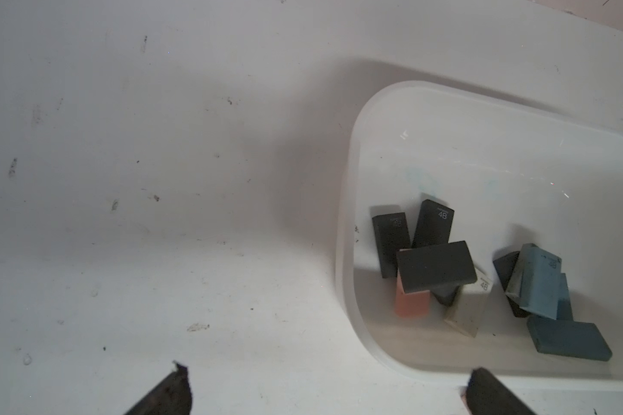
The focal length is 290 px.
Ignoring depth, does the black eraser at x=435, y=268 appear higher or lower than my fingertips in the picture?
higher

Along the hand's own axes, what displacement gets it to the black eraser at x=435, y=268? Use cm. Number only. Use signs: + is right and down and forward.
[7.0, 2.1, 8.8]

